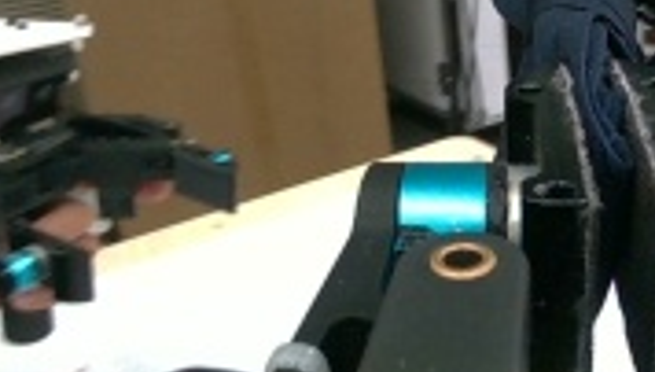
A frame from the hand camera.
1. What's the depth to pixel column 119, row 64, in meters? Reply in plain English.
Depth: 2.017 meters.
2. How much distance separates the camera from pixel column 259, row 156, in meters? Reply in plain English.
About 2.223 meters from the camera.
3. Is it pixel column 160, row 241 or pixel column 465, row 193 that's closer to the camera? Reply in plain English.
Pixel column 465, row 193 is in front.
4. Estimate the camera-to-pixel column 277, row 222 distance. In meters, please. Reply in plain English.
Depth: 0.738 meters.
